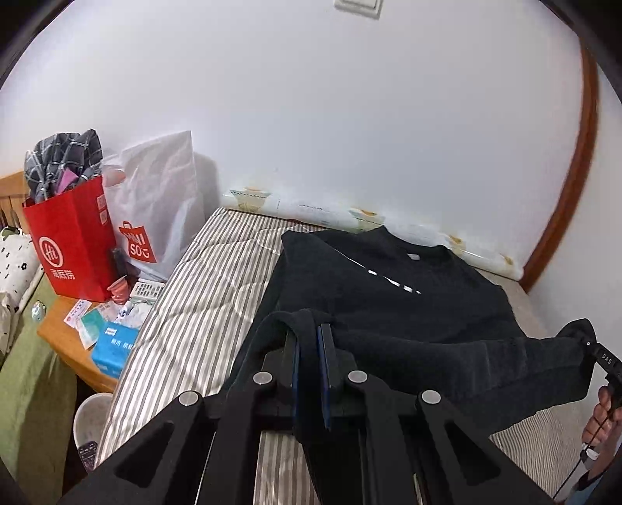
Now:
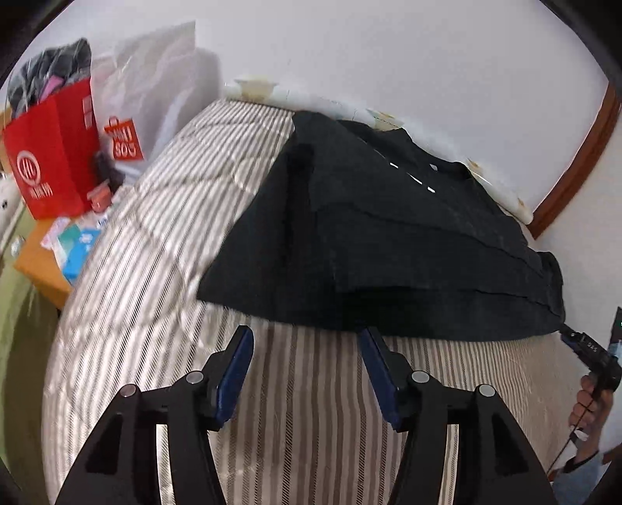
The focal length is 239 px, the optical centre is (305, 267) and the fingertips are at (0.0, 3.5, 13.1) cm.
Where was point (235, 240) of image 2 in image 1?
[239, 365]
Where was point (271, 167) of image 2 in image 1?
[264, 292]
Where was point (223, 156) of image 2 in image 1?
[225, 283]
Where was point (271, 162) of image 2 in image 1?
[264, 286]
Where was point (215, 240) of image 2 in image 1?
[223, 363]
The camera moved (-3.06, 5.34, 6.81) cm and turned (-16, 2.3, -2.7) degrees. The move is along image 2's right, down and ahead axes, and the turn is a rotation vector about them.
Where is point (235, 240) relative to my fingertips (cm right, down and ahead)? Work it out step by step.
Match in image 1: (239, 365)
Lens distortion: too large to triangulate
Depth ≈ 16.5 cm
Right of the camera ≈ -5.0 cm
Down from the camera ≈ -1.9 cm
Offset = (right, down, depth) − fingertips = (-5.0, -1.9, 16.5) − (0.0, 3.5, 13.1) = (-5.0, -5.4, 3.4) cm
Is that point where the fingertips would close? no
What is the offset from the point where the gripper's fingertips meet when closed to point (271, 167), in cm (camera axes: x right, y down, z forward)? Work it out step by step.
Match in image 1: (264, 292)
Lens distortion: too large to triangulate
Depth ≈ 22.3 cm
Right of the camera ≈ -3.4 cm
Down from the camera ≈ -10.1 cm
Offset = (right, down, depth) − fingertips = (-3.4, -10.1, 22.3) − (0.0, 3.5, 13.1) = (-3.4, -13.6, 9.2) cm
Is that point where the fingertips would close? no
